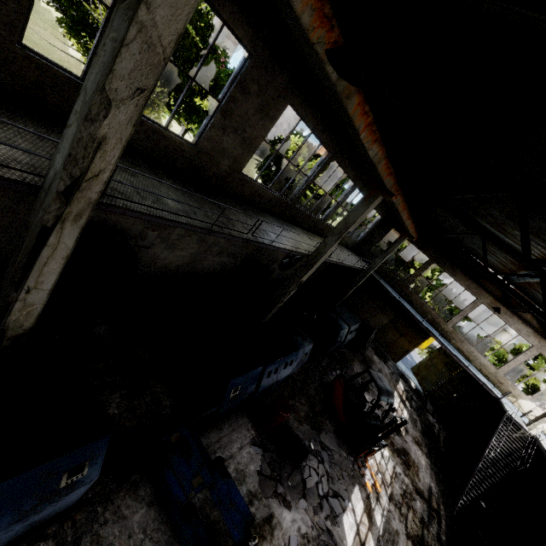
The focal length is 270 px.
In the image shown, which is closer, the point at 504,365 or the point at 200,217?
the point at 200,217

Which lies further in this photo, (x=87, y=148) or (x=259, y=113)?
(x=259, y=113)

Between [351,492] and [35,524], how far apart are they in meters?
8.46

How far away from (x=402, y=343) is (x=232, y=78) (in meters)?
21.5

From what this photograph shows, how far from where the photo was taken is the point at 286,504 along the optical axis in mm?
7082

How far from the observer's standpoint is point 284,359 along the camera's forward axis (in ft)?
28.6

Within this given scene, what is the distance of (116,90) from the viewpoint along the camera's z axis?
9.91ft

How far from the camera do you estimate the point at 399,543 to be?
28.1 ft

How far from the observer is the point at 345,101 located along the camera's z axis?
5.34 meters

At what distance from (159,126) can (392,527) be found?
13.7 meters

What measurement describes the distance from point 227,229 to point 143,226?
3.04 m

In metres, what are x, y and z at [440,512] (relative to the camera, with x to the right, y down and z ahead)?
(6.86, 9.79, 11.17)

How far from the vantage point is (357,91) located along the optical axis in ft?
17.5

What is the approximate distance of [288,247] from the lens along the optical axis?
996 centimetres

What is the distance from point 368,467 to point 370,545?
2.59m

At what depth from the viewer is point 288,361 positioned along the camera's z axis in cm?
907

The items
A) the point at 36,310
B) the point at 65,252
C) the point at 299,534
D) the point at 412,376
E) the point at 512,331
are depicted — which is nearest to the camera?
the point at 65,252

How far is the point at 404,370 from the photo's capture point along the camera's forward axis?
23.5 metres

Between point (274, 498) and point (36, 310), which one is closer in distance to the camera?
point (36, 310)

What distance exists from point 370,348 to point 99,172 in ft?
68.4

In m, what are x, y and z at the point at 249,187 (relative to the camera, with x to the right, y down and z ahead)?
(-0.86, -3.13, 9.96)

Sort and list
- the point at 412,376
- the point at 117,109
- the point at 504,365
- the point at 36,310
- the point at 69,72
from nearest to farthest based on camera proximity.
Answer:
the point at 117,109, the point at 36,310, the point at 69,72, the point at 504,365, the point at 412,376

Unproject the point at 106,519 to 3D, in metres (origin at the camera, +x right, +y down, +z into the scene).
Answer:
(-2.89, 4.29, 4.74)
